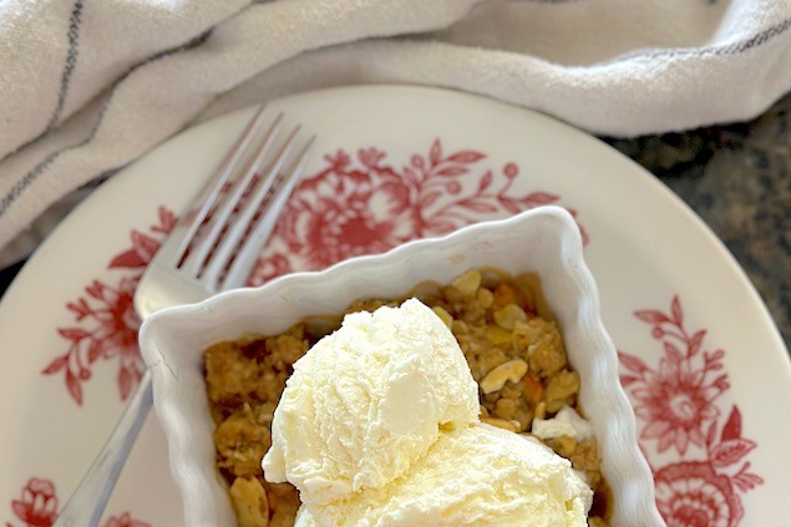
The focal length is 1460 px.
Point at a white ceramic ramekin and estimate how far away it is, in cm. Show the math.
Position in the image: (331, 297)
Opposite edges: (189, 525), (630, 413)
Size in pixels = sqrt((630 - 189)**2 + (525 - 413)**2) = 455 px
Real size ~ 10.6 cm
Distance = focal length * real size / size in pixels = 1460 * 10.6 / 455 = 34.0 cm
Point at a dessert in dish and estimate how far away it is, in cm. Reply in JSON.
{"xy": [414, 484], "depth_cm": 31.9}
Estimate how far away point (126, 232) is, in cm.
38.4
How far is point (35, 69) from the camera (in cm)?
37.4
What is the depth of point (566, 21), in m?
0.401
